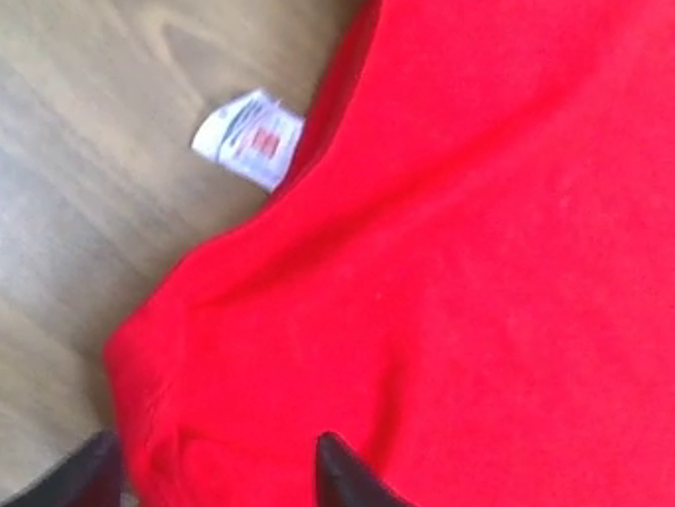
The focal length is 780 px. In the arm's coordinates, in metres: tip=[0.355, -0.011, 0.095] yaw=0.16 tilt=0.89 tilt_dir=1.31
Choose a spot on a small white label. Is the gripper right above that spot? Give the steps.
Small white label: pixel (247, 137)
Where the gripper would land: (98, 398)
Gap right in the picture ≈ 0.046 m
Gap up in the picture ≈ 0.077 m
Picture right, in the arm's axes = (cos(yaw), sin(yaw)) = (cos(0.16), sin(0.16)) = (0.987, 0.159)
Picture up, in the arm's axes = (-sin(yaw), cos(yaw)) = (-0.159, 0.987)
Move = gap right × picture right + gap up × picture up = 0.046 × (0.987, 0.159) + 0.077 × (-0.159, 0.987) = (0.033, 0.083) m
Goal = tip + move = (0.355, -0.011) + (0.033, 0.083) = (0.388, 0.072) m
Length of the move = √(0.033² + 0.083²) = 0.089 m
Lined up (within 0.02 m)? 0.089 ≥ 0.02, so no
